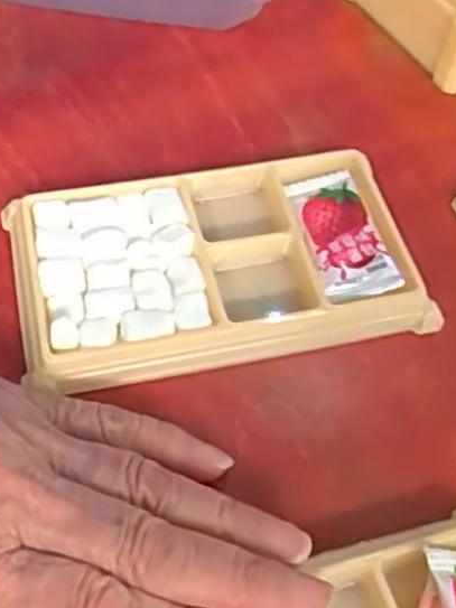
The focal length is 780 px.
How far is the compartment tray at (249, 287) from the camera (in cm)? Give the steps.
Opposite edges: (16, 304), (405, 243)
Physical size ≈ 13.6 cm
Size in pixels = √((405 - 16)² + (304 - 243)²) = 394 px
Depth = focal length × physical size / size in pixels = 780 × 13.6 / 394 = 26.9 cm
